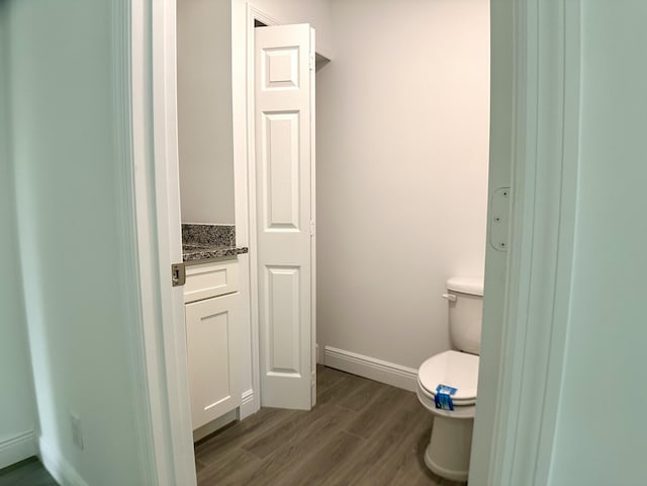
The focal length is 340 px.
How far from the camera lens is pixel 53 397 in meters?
1.41

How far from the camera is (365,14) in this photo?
216 cm

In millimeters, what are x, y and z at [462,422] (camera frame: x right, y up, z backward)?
(575, -742, -1409)

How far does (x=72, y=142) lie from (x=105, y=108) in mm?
261

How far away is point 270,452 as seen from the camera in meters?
1.61

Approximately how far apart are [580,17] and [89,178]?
1.19 metres

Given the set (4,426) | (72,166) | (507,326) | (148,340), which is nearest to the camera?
(507,326)

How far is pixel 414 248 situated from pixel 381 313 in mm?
497

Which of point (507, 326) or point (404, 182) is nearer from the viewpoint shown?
point (507, 326)

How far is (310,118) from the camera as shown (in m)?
1.87

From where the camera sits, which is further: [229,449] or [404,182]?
[404,182]

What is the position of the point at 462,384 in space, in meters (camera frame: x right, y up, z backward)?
(0.59, -0.59, -1.44)

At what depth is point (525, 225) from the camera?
42 centimetres

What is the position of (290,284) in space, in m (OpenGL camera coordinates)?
(-0.19, -0.23, -1.95)

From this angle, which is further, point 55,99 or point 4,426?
point 4,426

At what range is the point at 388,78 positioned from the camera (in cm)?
211

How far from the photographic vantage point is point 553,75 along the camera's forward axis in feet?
1.28

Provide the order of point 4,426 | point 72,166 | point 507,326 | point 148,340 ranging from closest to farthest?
point 507,326, point 148,340, point 72,166, point 4,426

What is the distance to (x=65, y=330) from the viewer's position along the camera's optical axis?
1.25 m

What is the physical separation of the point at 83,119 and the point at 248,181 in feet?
2.89

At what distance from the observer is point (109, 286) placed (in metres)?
1.00

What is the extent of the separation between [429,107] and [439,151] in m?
0.26

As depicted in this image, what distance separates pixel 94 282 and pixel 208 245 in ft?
2.79
